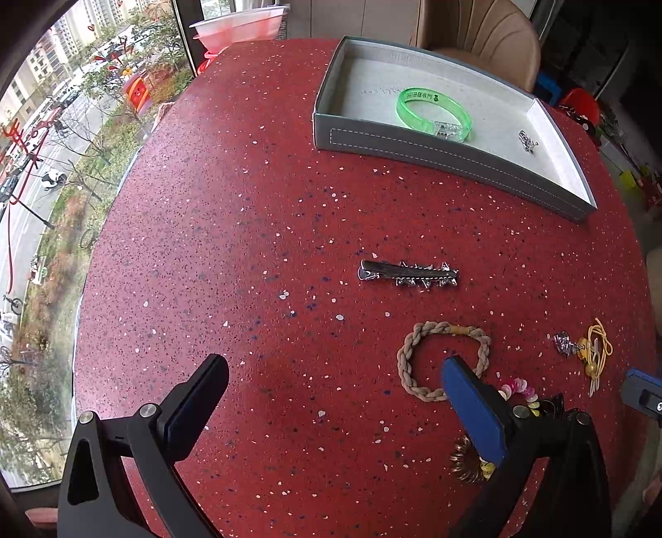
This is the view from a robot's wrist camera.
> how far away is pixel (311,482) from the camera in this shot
About 11.3 cm.
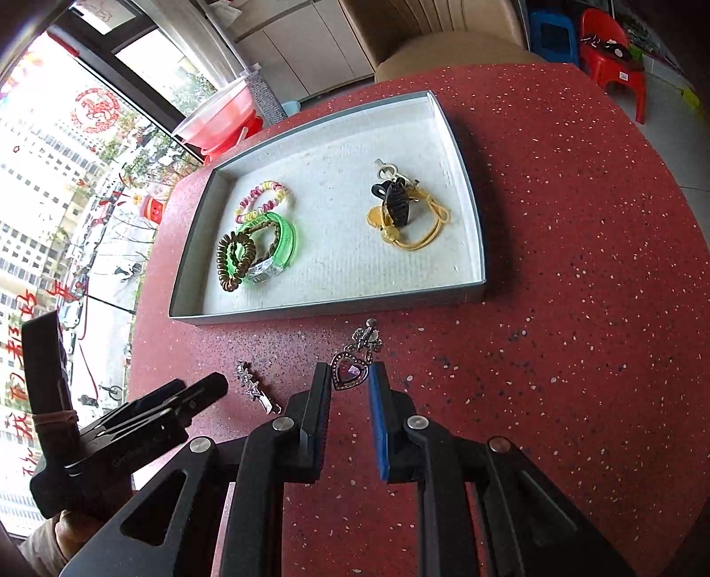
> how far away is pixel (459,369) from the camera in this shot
About 16.4 cm.
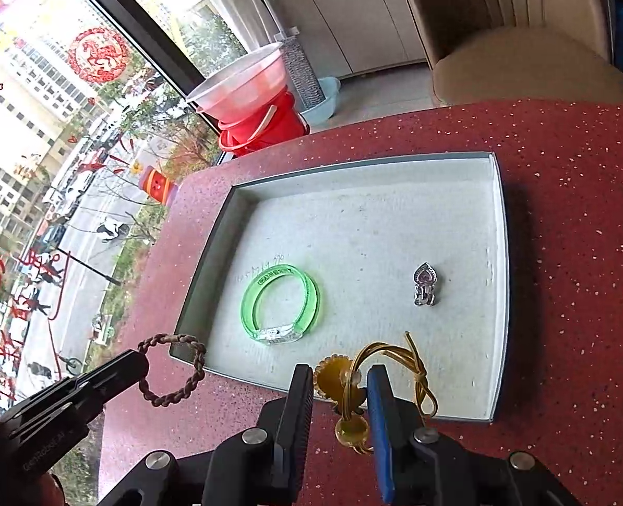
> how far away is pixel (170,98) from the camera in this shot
About 109.5 cm.
